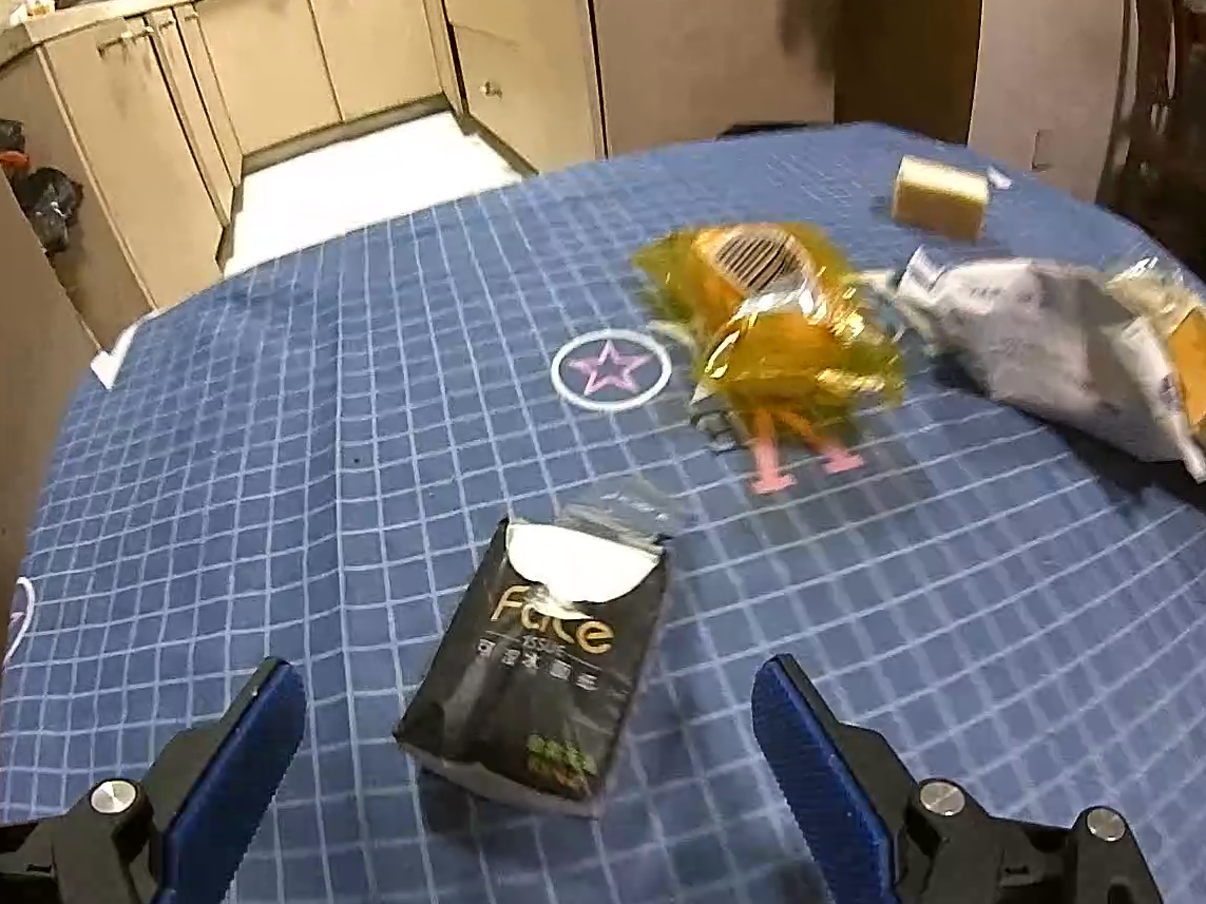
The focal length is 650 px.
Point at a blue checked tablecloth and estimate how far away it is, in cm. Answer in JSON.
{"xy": [342, 421], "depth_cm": 22.7}
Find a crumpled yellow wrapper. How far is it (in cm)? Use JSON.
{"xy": [785, 315], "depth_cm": 17.4}
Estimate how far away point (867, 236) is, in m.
0.27
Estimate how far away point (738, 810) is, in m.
0.13
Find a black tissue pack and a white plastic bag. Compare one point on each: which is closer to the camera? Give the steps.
Black tissue pack: at (537, 660), depth ≈ 13.7 cm
White plastic bag: at (1049, 337), depth ≈ 16.4 cm
Compare the depths: 13.7 < 16.4
Closer: black tissue pack
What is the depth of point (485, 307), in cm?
26.1
